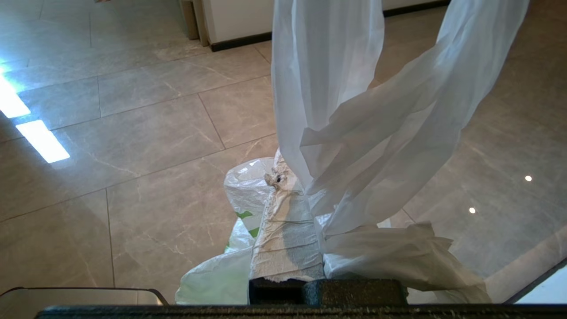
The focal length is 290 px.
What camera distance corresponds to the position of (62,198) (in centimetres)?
91.9

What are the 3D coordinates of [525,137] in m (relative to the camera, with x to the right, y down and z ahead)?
(1.011, -0.095, 1.182)

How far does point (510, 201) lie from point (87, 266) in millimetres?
1328

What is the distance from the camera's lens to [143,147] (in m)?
1.086

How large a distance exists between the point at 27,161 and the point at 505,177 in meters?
1.745

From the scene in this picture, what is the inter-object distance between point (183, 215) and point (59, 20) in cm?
201.7

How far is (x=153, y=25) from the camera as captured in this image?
6.206ft

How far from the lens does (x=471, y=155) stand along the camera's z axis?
110.1cm

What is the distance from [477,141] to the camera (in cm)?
115.6

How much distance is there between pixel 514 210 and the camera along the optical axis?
3.069ft

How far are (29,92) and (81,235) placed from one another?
3.164ft

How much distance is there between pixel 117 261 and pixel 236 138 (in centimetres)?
57.3

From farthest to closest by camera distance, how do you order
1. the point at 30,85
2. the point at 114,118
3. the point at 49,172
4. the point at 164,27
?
the point at 164,27 > the point at 30,85 > the point at 114,118 > the point at 49,172

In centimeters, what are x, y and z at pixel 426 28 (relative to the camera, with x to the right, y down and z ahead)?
(98.2, -91.3, 195.6)

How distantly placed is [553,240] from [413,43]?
52.95 inches

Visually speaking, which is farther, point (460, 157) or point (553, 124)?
point (553, 124)

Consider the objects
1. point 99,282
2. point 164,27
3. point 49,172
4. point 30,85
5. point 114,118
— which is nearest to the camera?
point 99,282

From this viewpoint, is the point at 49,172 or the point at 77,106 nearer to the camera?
the point at 49,172

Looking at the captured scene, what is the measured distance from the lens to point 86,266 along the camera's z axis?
76.6cm

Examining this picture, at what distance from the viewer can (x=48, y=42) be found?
1729 millimetres

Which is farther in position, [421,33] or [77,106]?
[421,33]

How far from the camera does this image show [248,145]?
1.105 m

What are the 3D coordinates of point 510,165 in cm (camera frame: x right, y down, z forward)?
(85.9, 2.0, 107.0)
